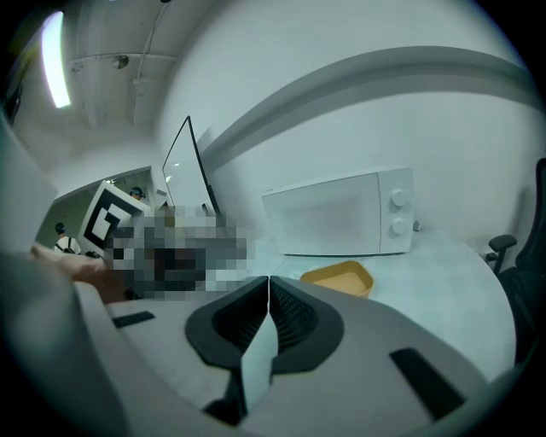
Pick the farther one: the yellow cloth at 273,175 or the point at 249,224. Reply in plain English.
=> I'd need a view that shows the yellow cloth, and this one doesn't.
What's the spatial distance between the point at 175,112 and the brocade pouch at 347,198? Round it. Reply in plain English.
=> No brocade pouch in view, so I can't say.
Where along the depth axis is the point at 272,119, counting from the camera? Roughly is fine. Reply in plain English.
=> It's 693 mm away.
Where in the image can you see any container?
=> 337,277
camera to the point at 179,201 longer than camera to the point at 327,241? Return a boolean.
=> true
